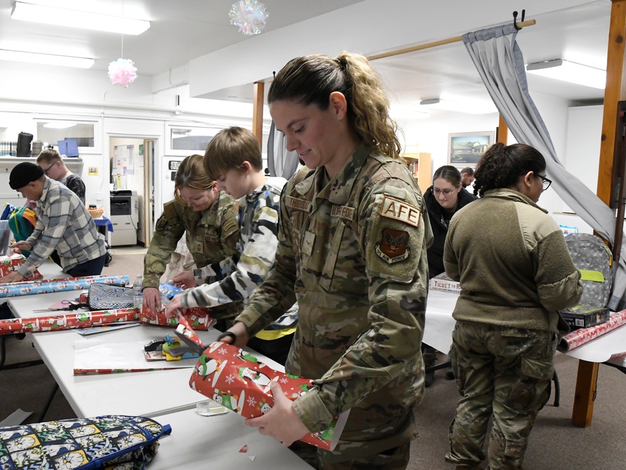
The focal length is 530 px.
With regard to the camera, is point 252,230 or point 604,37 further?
point 604,37

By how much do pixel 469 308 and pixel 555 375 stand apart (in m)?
2.01

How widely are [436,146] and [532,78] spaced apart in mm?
4248

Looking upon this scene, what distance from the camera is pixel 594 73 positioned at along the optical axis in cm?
640

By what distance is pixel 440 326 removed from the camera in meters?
3.07

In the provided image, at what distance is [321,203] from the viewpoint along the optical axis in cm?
128

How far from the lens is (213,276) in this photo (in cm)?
237

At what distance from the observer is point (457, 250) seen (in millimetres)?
2437

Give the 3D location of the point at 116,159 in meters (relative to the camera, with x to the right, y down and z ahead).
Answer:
(-4.45, -1.70, 11.99)

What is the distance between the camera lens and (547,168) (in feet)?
11.2

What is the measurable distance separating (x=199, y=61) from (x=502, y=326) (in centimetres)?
705

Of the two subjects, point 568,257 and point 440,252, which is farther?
point 440,252

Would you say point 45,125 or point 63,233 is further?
point 45,125

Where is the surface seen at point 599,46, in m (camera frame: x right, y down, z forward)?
(2.71, -1.79, 5.12)

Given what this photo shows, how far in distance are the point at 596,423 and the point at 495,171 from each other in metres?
2.14

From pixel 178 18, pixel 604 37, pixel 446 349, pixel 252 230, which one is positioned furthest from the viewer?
pixel 178 18

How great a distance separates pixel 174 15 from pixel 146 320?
4.66 metres

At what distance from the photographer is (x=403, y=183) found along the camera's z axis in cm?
113

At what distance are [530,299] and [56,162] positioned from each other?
4.92m

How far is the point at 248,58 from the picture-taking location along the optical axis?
6788mm

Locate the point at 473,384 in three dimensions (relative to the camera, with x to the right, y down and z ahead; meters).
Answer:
(0.73, 0.69, 2.47)

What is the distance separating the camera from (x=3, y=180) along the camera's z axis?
29.3 ft

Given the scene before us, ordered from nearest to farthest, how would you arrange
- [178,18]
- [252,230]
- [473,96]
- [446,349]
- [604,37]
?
[252,230] → [446,349] → [604,37] → [178,18] → [473,96]
